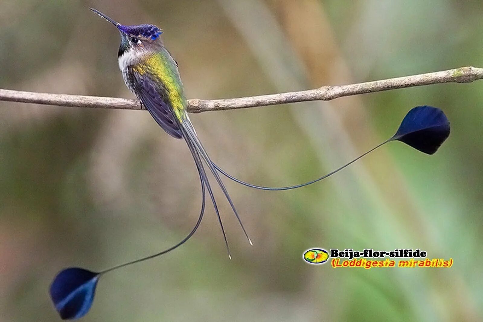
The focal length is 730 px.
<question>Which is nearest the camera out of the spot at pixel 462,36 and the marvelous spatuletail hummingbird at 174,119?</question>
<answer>Closer: the marvelous spatuletail hummingbird at 174,119</answer>
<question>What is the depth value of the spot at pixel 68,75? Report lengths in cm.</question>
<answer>Approximately 37.5 centimeters.</answer>
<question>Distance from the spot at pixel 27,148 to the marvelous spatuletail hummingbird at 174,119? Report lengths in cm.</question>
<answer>Close to 9.9 centimeters.</answer>
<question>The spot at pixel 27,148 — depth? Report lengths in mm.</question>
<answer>375 millimeters, roughly.</answer>
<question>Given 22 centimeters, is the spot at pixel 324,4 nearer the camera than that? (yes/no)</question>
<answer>no</answer>
